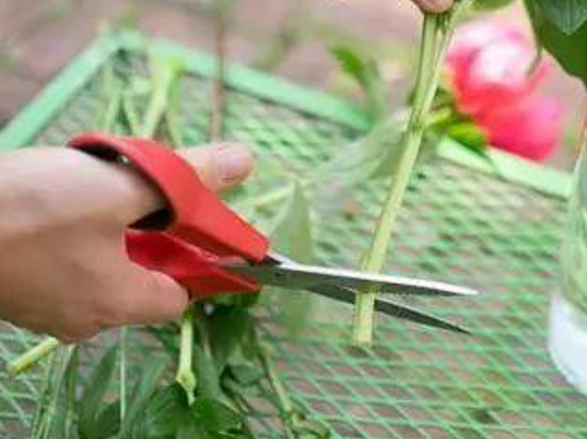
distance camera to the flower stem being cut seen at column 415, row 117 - 996 mm
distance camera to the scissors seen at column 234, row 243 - 957 mm
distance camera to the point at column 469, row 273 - 1088 mm
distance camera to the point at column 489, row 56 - 1123 mm
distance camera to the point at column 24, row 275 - 903 mm
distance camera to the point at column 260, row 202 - 1097 mm
